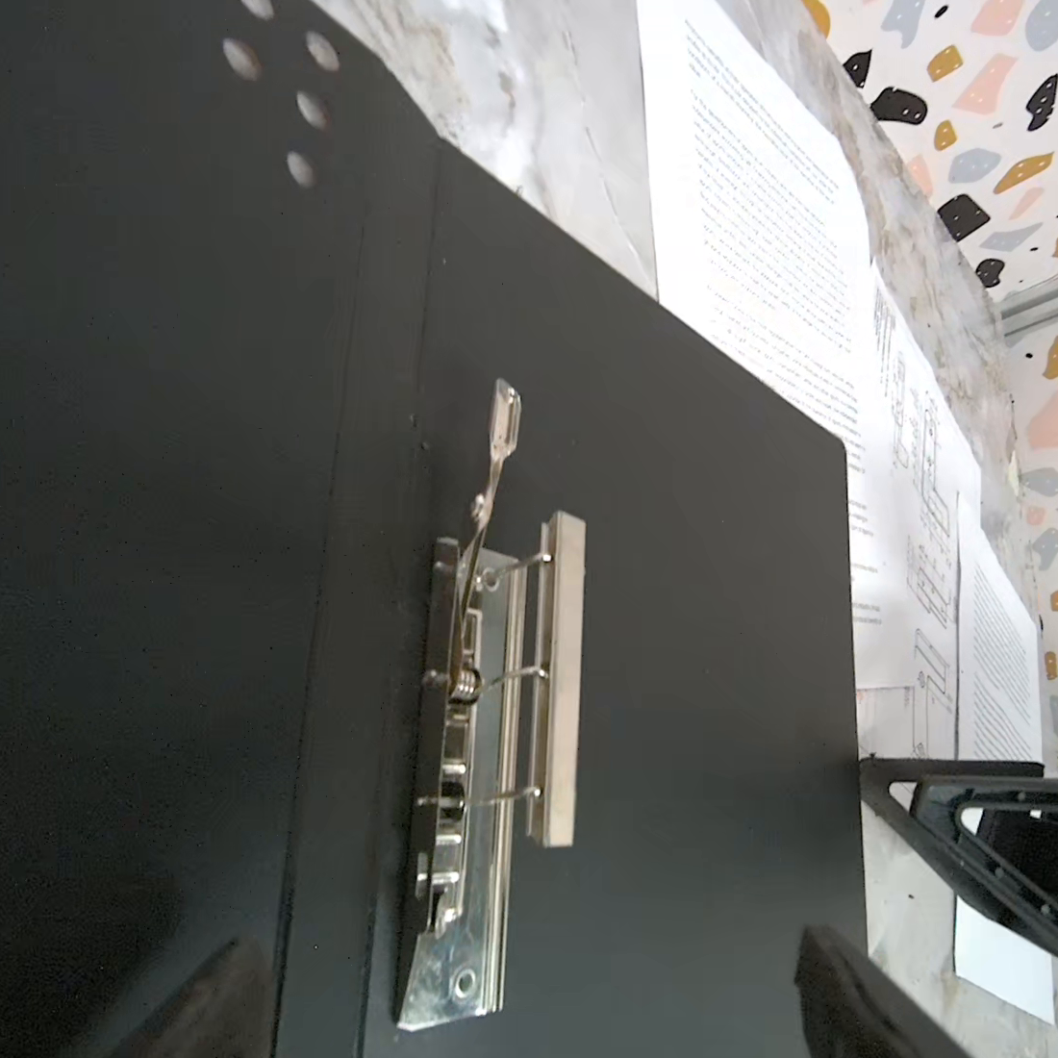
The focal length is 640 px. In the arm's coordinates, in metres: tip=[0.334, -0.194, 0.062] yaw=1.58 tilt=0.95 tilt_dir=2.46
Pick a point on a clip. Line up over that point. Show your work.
Clip: at (454, 989)
Going straight down, the gripper lands at: (372, 923)
Gap right in the image ≈ 0.020 m
Gap up in the image ≈ -0.015 m
Image right, in the arm's axes = (cos(yaw), sin(yaw)) = (cos(1.58), sin(1.58)) = (-0.009, 1.000)
Image up, in the arm's axes = (-sin(yaw), cos(yaw)) = (-1.000, -0.009)
Move = gap right × image right + gap up × image up = 0.020 × (-0.009, 1.000) + (-0.015) × (-1.000, -0.009) = (0.015, 0.020) m
New position = tip + move = (0.334, -0.194) + (0.015, 0.020) = (0.349, -0.174) m
Distance to move = √(0.015² + 0.020²) = 0.025 m
Lined up before the move (within 0.02 m)? 0.025 ≥ 0.02, so no
